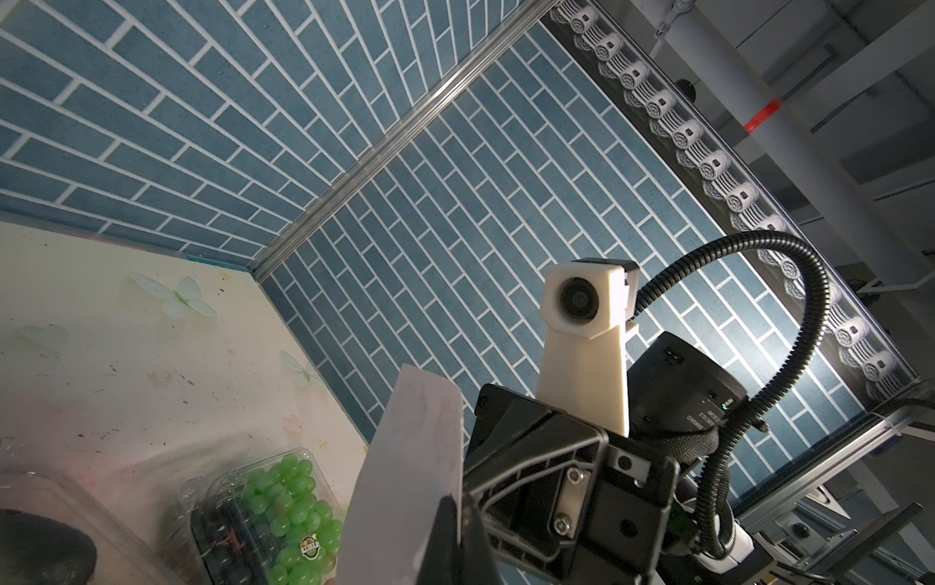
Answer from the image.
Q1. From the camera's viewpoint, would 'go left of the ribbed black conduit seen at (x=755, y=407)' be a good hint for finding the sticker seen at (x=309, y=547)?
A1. yes

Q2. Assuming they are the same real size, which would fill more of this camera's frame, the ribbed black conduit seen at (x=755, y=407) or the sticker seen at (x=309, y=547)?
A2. the ribbed black conduit

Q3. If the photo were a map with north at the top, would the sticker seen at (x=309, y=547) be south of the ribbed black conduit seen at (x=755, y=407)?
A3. yes

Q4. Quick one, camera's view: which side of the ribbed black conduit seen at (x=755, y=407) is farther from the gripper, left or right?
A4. right

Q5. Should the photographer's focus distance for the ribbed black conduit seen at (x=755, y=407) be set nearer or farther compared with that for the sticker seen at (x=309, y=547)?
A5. nearer

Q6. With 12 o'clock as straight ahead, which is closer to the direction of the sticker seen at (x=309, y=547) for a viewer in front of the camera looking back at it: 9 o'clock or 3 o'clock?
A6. 3 o'clock

